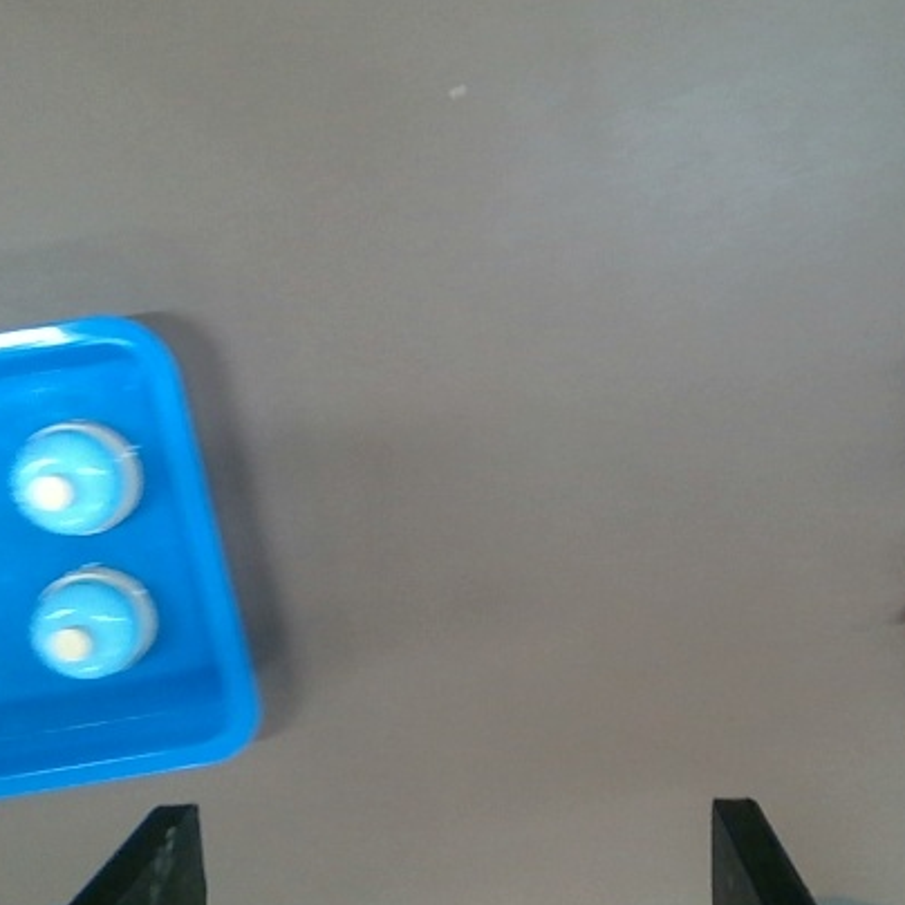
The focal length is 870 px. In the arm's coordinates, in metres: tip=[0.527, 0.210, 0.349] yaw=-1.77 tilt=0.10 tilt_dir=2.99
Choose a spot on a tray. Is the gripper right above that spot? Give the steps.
Tray: pixel (218, 610)
Where the gripper would land: (486, 473)
Offset right in the image ≈ -0.152 m
Offset up in the image ≈ -0.070 m
Image right, in the arm's axes = (cos(yaw), sin(yaw)) = (cos(-1.77), sin(-1.77)) = (-0.198, -0.980)
Image up, in the arm's axes = (-sin(yaw), cos(yaw)) = (0.980, -0.198)
Move = offset right × image right + offset up × image up = -0.152 × (-0.198, -0.980) + (-0.070) × (0.980, -0.198) = (-0.039, 0.163) m
New position = tip + move = (0.527, 0.210) + (-0.039, 0.163) = (0.488, 0.373) m
Length of the move = √((-0.039)² + 0.163²) = 0.168 m
Lined up (within 0.02 m)? 0.168 ≥ 0.02, so no
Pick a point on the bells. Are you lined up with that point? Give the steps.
Bells: pixel (72, 476)
Where the gripper would land: (486, 473)
Offset right in the image ≈ -0.220 m
Offset up in the image ≈ 0.011 m
Image right, in the arm's axes = (cos(yaw), sin(yaw)) = (cos(-1.77), sin(-1.77)) = (-0.198, -0.980)
Image up, in the arm's axes = (-sin(yaw), cos(yaw)) = (0.980, -0.198)
Move = offset right × image right + offset up × image up = -0.220 × (-0.198, -0.980) + 0.011 × (0.980, -0.198) = (0.054, 0.213) m
New position = tip + move = (0.527, 0.210) + (0.054, 0.213) = (0.581, 0.423) m
Length of the move = √(0.054² + 0.213²) = 0.220 m
Lined up (within 0.02 m)? 0.220 ≥ 0.02, so no
